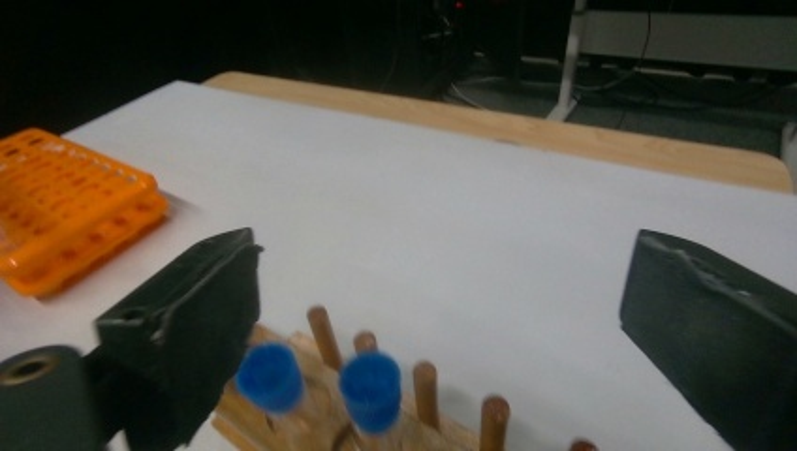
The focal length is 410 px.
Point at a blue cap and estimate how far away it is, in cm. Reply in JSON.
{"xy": [369, 373], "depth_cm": 10.6}
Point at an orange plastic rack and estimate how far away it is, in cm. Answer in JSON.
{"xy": [81, 202], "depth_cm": 33.2}
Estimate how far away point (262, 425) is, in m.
0.140
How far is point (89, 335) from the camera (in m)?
0.288
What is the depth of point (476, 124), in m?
0.490
